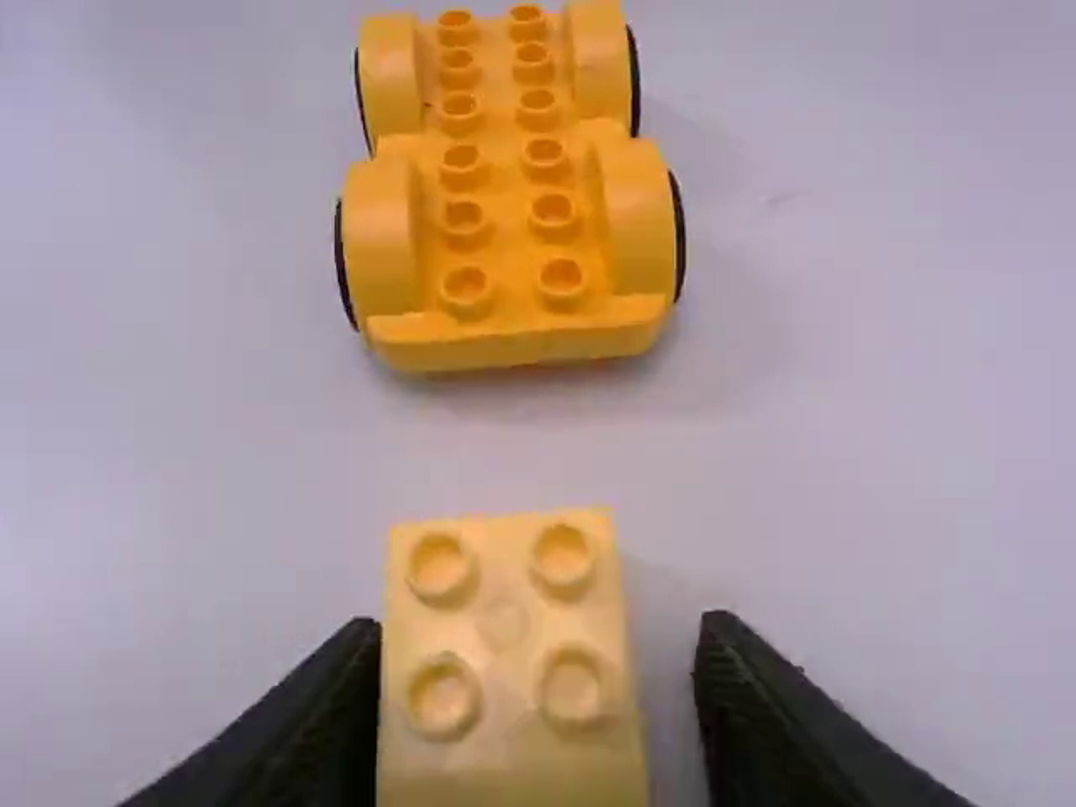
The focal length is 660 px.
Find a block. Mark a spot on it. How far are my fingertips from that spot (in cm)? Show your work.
Where the fingertips would meet: at (544, 652), depth ≈ 9.5 cm
Block: at (505, 648), depth ≈ 8.0 cm
Ahead = object depth - fingertip depth = 8.0 - 9.5 = -1.5 cm
Right of the fingertips ≈ -0.5 cm
Down from the fingertips ≈ -0.6 cm
Distance = sqrt(ahead^2 + right^2 + down^2) = sqrt((-1.5)^2 + (-0.5)^2 + (-0.6)^2) = 1.7 cm
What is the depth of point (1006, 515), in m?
0.111
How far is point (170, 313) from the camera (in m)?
0.141
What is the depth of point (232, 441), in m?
0.124
